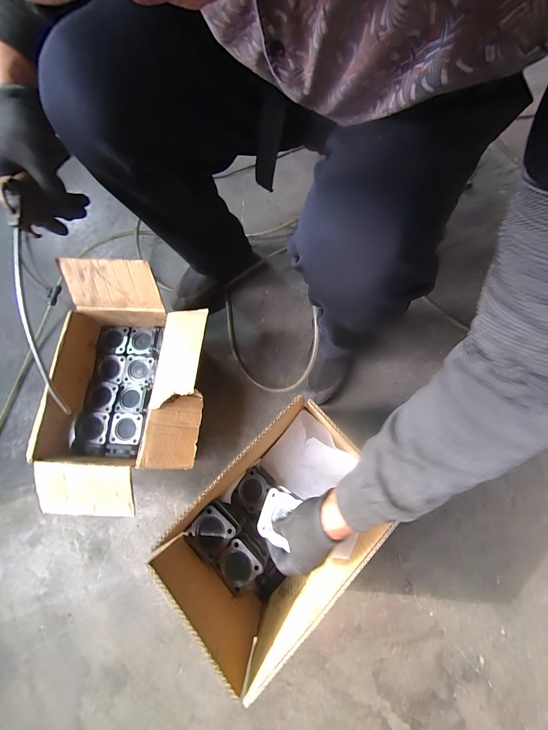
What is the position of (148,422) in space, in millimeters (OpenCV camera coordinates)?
(-242, 111, 512)

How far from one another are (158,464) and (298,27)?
0.59 m

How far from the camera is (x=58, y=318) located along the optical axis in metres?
0.70

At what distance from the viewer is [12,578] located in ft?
1.97

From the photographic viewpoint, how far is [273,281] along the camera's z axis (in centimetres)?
73.8

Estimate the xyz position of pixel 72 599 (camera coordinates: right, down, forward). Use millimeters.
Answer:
(-449, 522, 591)

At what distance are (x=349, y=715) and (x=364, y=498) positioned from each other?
0.60m

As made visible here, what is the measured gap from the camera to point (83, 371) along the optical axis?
59.4cm

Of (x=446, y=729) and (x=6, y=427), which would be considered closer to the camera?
(x=446, y=729)

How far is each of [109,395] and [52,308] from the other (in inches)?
11.80

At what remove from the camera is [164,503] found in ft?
2.08

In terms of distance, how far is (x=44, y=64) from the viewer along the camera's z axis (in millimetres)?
240

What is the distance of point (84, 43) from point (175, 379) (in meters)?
0.41

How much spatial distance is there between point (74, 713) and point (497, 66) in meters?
1.09

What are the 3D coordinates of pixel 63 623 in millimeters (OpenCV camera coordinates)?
(-458, 564, 579)

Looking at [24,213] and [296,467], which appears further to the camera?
[296,467]

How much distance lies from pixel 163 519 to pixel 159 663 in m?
0.27

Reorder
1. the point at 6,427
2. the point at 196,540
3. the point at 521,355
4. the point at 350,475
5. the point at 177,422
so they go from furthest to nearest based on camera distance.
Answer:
the point at 6,427
the point at 177,422
the point at 196,540
the point at 350,475
the point at 521,355

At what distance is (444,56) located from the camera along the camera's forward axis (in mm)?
145

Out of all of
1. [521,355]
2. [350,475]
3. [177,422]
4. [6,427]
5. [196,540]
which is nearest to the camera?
[521,355]

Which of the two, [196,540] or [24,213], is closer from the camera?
[24,213]

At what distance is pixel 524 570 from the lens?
1.878ft

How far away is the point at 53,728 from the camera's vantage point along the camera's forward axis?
54.1 centimetres
